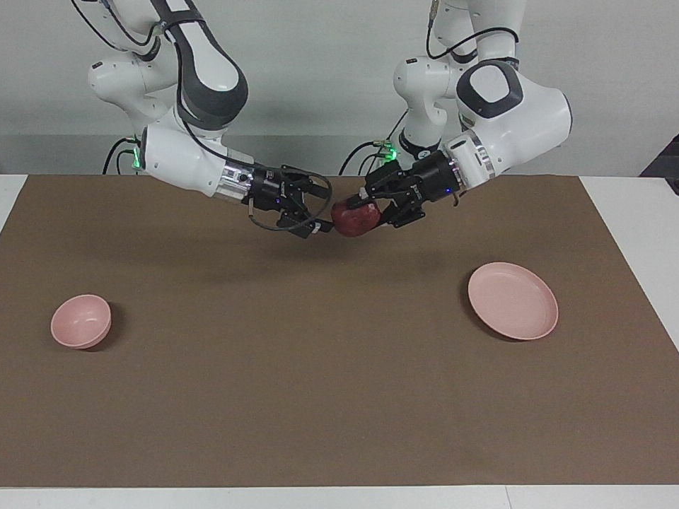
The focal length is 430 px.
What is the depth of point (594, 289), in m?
1.03
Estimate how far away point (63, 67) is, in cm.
164.9
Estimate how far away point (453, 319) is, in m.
0.97
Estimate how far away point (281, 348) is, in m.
0.93
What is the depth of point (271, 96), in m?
1.77
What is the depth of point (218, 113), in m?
0.64
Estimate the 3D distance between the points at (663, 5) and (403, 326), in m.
1.55
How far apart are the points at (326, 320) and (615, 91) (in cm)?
170.0
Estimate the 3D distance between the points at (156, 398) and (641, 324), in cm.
107.4
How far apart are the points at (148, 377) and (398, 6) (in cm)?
142.5
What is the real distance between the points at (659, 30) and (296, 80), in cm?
131.6
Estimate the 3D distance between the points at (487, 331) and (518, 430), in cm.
20.6
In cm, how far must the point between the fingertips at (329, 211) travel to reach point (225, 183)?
20.9
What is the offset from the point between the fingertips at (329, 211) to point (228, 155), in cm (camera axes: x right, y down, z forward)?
-17.4, -8.0, -10.1
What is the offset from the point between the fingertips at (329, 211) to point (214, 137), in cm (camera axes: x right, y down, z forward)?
-20.0, -11.5, -7.8
